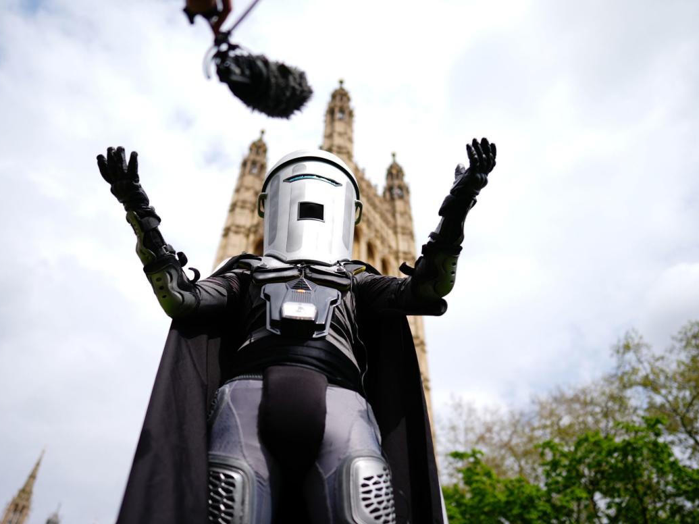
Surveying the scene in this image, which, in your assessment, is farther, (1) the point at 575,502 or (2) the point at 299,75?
(1) the point at 575,502

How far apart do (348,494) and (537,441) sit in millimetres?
16764

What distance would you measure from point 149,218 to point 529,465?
17.5 m

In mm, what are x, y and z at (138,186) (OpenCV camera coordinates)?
(-962, -347, 2397)

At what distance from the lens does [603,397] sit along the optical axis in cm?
1636

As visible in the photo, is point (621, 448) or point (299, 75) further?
point (621, 448)

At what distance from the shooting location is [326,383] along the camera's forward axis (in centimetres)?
229

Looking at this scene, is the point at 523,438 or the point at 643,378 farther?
the point at 523,438

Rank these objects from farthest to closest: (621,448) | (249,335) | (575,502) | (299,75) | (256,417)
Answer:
1. (575,502)
2. (621,448)
3. (299,75)
4. (249,335)
5. (256,417)

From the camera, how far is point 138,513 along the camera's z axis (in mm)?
1839

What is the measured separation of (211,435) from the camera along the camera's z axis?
2186mm

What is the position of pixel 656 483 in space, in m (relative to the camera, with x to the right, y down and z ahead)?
(6.15, 4.45, 10.89)

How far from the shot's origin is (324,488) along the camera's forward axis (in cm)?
205

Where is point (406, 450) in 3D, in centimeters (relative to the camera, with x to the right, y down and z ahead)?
(27, 90, 254)

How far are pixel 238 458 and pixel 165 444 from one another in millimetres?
296

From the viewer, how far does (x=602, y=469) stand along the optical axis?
10.7 m

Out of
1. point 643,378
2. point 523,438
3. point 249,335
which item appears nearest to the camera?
point 249,335

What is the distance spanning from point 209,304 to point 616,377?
52.7 ft

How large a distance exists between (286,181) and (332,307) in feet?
3.07

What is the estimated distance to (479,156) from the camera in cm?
239

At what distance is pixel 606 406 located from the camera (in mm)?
15883

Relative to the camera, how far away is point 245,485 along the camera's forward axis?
1964 millimetres

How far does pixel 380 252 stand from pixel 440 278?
32.0 meters
